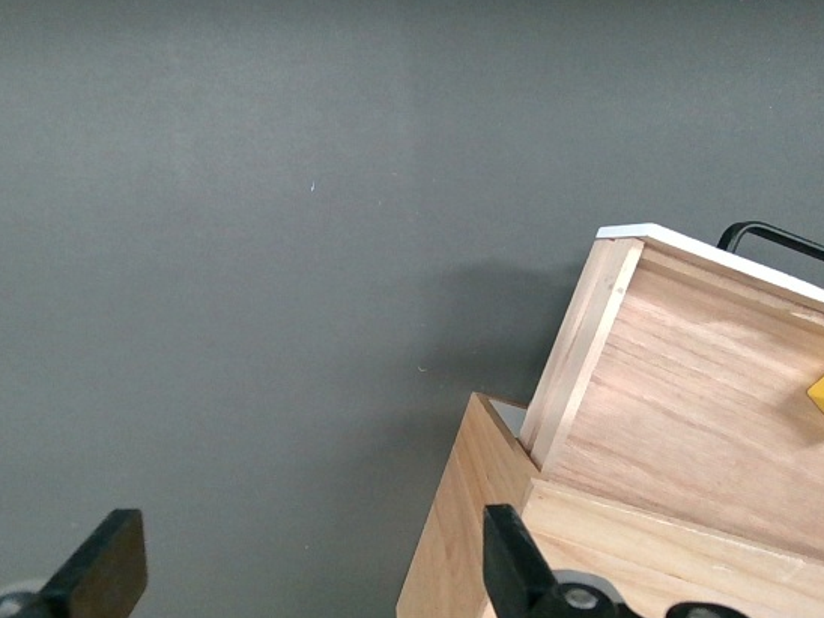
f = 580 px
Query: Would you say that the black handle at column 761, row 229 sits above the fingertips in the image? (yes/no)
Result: yes
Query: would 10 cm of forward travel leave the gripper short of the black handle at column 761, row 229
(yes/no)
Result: yes
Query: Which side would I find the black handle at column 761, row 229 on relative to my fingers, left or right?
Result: right
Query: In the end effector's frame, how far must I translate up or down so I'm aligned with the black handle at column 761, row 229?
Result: 10.8 cm up
